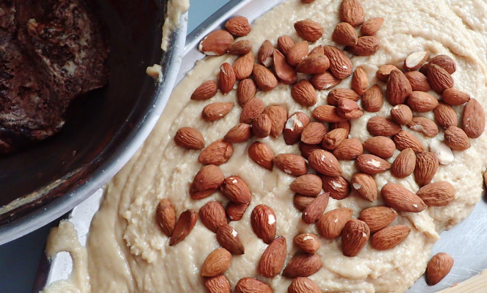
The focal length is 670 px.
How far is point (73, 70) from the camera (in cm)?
35.5
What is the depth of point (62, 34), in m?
0.35
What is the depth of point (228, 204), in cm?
36.3
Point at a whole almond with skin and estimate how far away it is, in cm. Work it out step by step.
Pixel: (402, 199)
Opposite edges: (381, 189), (424, 209)
Span in the image = sqrt((424 - 381)^2 + (209 - 189)^2) = 47 px
Actual span: about 2.5 cm
Depth = focal length * actual span / span in the image = 670 * 2.5 / 47 = 35.6 cm
